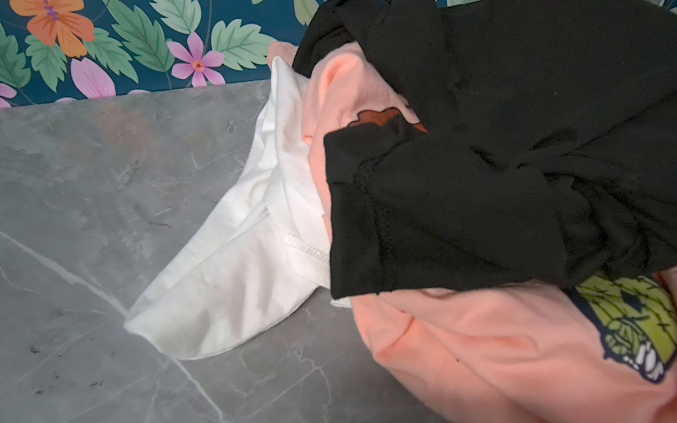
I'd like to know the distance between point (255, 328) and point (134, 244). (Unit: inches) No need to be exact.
5 in
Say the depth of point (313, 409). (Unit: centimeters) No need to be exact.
18 cm
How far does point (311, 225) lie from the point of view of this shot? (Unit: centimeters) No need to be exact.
21 cm
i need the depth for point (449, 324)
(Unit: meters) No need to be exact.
0.14 m
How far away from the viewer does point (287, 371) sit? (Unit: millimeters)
193 mm
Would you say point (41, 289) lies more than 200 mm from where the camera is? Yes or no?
yes
